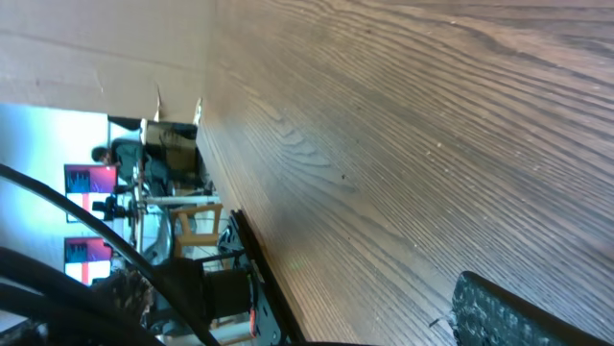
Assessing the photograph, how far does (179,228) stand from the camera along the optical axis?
2048 millimetres

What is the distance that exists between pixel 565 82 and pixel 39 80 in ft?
2.96

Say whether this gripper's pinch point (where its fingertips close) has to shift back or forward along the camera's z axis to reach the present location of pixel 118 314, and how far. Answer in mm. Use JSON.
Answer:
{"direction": "back", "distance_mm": 17}

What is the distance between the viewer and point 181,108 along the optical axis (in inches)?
32.76

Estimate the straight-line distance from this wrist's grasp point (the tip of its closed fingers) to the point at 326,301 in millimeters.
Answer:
269

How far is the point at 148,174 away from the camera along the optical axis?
3599 mm

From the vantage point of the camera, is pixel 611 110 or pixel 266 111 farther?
pixel 266 111

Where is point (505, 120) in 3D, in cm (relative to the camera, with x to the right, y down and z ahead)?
(12.4, -3.1, 19.0)

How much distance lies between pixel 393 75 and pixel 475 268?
16.4cm

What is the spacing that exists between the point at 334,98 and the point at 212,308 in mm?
308

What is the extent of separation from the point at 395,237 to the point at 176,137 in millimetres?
3879

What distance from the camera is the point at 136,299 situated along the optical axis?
0.09 m

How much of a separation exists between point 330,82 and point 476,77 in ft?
0.55

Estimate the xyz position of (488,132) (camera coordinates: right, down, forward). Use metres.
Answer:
(0.118, -0.025, 0.198)

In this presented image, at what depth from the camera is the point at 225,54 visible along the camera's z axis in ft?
2.23

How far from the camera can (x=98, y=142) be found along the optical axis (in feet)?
11.26

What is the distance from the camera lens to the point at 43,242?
323.5 cm

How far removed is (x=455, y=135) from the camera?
218 mm

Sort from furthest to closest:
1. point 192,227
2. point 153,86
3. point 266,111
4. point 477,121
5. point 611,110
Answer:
point 192,227 > point 153,86 > point 266,111 > point 477,121 > point 611,110

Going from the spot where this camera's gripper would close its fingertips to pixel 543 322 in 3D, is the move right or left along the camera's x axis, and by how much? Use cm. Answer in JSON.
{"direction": "right", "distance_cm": 5.0}

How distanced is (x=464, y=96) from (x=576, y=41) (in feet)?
0.21

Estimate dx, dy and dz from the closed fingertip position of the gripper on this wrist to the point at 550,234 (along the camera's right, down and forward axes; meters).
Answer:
(0.135, 0.000, 0.074)

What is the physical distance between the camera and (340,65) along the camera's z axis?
1.090 feet

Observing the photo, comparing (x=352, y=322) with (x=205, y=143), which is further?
(x=205, y=143)

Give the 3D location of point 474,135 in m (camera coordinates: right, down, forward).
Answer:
(0.113, -0.024, 0.206)

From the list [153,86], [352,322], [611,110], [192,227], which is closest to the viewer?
[611,110]

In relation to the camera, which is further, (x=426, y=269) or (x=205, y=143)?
(x=205, y=143)
